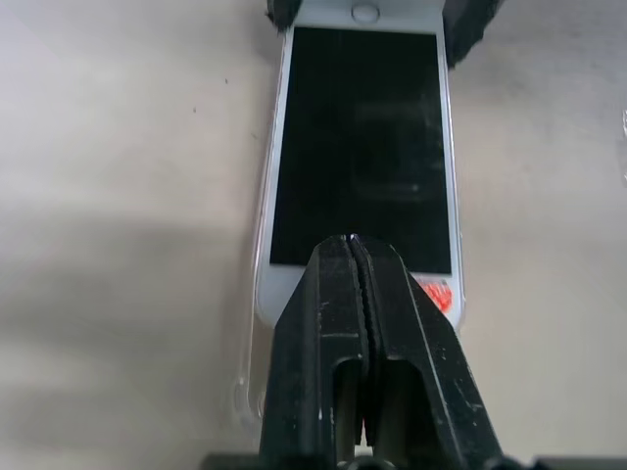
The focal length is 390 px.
Measured in 3D, the distance from pixel column 330, row 26 to pixel column 606, row 436 is 138 millimeters.
Checking pixel column 503, row 247 against pixel column 253, row 33, the one with less depth is pixel column 503, row 247.
Pixel column 606, row 436 sits 90 millimeters from the camera.
Pixel column 550, row 130 has a depth from the camera of 126 millimeters.
The 3D distance between pixel column 253, row 33 and pixel column 123, row 135 comes to 55 millimeters.
The depth of pixel column 123, row 135 is 117 millimeters.
The depth at pixel column 330, row 26 is 126 millimeters.
